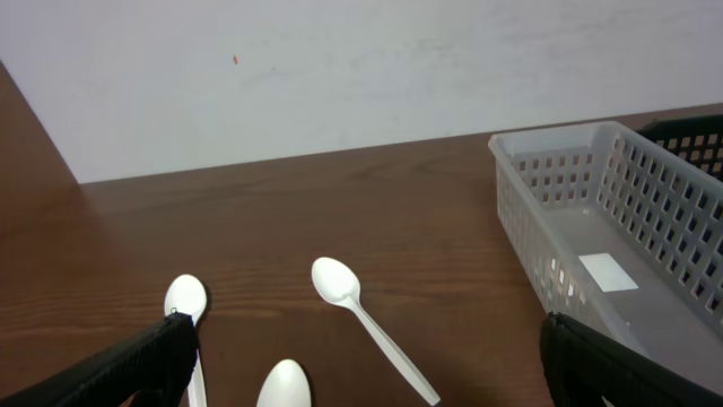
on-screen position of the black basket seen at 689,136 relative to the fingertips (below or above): above
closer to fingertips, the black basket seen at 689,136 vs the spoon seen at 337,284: spoon
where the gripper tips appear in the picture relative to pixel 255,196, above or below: below
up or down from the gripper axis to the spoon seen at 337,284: down
